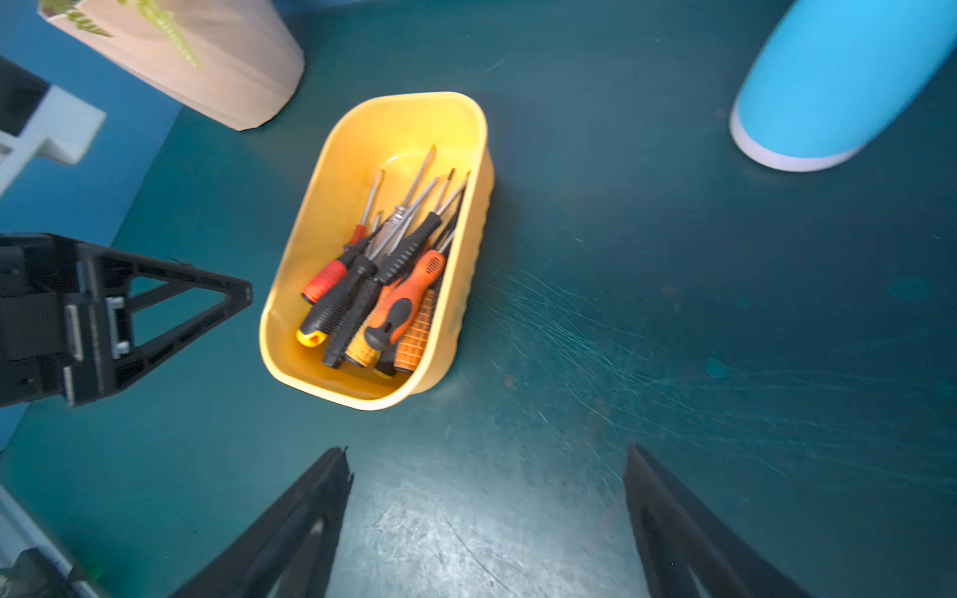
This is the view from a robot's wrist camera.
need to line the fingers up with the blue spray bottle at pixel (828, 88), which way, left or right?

Right, as far as I can tell.

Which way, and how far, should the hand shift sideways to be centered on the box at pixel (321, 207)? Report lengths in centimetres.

Just about 15.1 cm to the left.

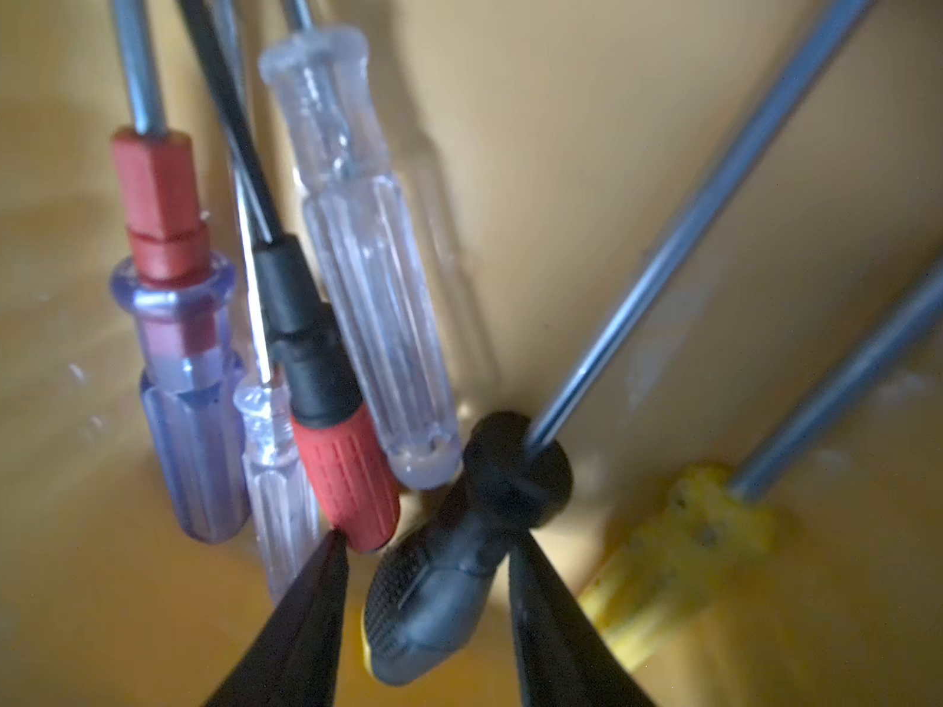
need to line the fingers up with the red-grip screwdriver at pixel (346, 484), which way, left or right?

Left, as far as I can tell.

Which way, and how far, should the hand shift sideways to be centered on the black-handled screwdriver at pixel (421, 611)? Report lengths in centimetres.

Just about 0.1 cm to the right.

